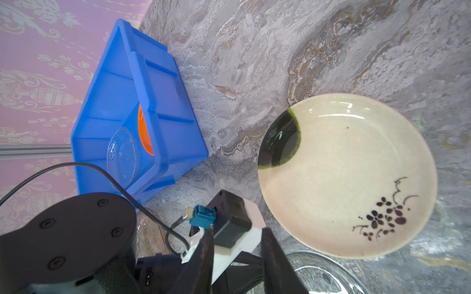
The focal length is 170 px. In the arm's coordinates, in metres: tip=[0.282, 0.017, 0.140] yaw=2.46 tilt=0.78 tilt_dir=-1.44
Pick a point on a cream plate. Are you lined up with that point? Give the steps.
Cream plate: at (347, 172)
Spot straight below the gripper: (296, 191)
Gap right in the picture ≈ 0.051 m
Gap up in the picture ≈ 0.025 m
Picture right, in the arm's axes = (cos(yaw), sin(yaw)) = (cos(2.46), sin(2.46)) = (-0.777, 0.630)
Picture up, in the arm's axes = (-sin(yaw), cos(yaw)) = (-0.630, -0.777)
Move = gap right × picture right + gap up × picture up = 0.051 × (-0.777, 0.630) + 0.025 × (-0.630, -0.777) = (-0.055, 0.013) m
New position = tip + move = (0.282, 0.017) + (-0.055, 0.013) = (0.227, 0.030) m
Distance to move = √((-0.055)² + 0.013²) = 0.057 m
Lined up (within 0.02 m)? 0.057 ≥ 0.02, so no
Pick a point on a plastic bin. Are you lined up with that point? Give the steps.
Plastic bin: at (136, 78)
Spot straight below the gripper: (296, 191)
Gap right in the picture ≈ -0.182 m
Gap up in the picture ≈ 0.138 m
Picture right, in the arm's axes = (cos(yaw), sin(yaw)) = (cos(2.46), sin(2.46)) = (-0.777, 0.630)
Picture up, in the arm's axes = (-sin(yaw), cos(yaw)) = (-0.630, -0.777)
Move = gap right × picture right + gap up × picture up = -0.182 × (-0.777, 0.630) + 0.138 × (-0.630, -0.777) = (0.054, -0.222) m
New position = tip + move = (0.282, 0.017) + (0.054, -0.222) = (0.336, -0.205) m
Distance to move = √(0.054² + (-0.222)²) = 0.228 m
Lined up (within 0.02 m)? 0.228 ≥ 0.02, so no
